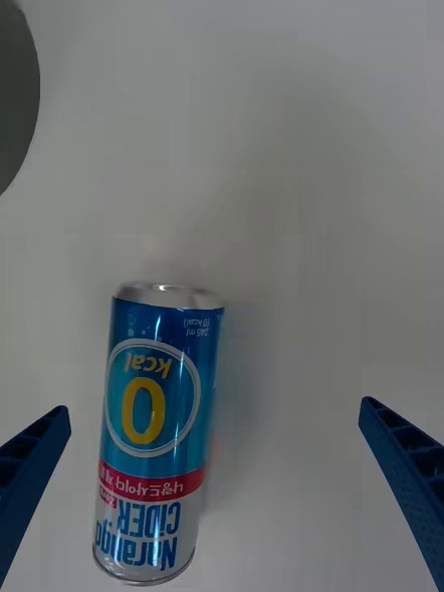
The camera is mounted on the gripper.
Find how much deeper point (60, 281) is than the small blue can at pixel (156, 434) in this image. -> 7.5 centimetres
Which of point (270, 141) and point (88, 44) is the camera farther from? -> Point (88, 44)
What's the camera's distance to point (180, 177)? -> 20.9 centimetres
